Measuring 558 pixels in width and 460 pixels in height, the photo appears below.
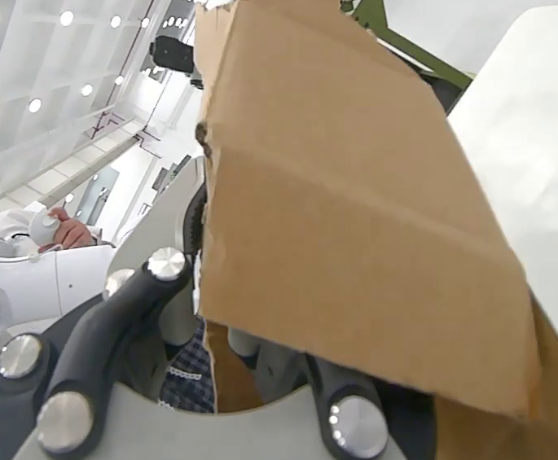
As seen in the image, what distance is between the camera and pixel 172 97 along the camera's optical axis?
5813 mm

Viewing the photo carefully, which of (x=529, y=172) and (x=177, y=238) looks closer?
(x=177, y=238)

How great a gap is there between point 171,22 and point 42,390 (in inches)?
273.05

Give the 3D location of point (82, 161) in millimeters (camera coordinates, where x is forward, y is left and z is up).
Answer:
(5775, 3134, 1049)

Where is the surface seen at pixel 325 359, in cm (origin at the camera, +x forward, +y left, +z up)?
(7.3, -0.8, -2.2)

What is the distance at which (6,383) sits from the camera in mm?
66

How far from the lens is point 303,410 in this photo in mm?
70

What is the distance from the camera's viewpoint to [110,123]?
614.2cm

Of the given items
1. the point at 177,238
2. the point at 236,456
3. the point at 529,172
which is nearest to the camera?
the point at 236,456

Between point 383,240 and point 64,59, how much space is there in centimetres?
601.4

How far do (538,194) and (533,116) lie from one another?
0.322 ft

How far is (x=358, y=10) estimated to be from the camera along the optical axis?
28.16 inches

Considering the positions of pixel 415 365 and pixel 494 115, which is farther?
pixel 494 115

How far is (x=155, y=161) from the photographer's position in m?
5.847

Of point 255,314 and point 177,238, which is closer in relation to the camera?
point 255,314

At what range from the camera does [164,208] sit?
10.3 centimetres

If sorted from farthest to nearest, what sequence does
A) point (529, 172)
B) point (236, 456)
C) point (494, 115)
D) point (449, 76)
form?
point (449, 76) > point (494, 115) > point (529, 172) > point (236, 456)

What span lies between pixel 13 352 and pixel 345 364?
60 mm

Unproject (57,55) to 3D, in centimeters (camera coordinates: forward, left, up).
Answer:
(454.1, 297.1, 228.8)

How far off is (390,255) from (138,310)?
0.161 feet

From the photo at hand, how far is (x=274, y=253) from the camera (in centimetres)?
7.1

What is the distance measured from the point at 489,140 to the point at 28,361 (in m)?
0.517

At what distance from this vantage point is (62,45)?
451.7 centimetres
